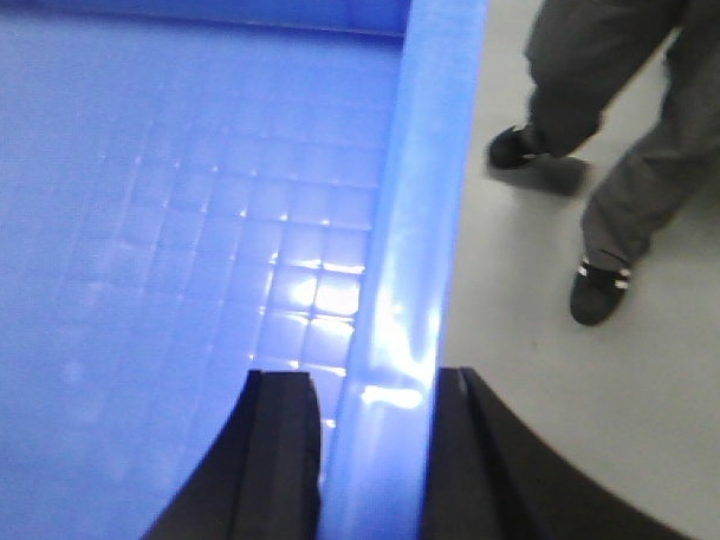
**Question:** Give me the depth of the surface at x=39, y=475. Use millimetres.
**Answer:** 251 millimetres

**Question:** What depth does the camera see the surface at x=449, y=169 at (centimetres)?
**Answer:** 16.6 centimetres

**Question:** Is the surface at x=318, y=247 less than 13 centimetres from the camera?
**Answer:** no

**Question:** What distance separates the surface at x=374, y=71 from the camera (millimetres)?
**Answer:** 297 millimetres

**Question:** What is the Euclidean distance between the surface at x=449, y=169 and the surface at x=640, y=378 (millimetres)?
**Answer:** 1066 millimetres

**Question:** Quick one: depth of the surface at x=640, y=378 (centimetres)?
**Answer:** 108.7 centimetres

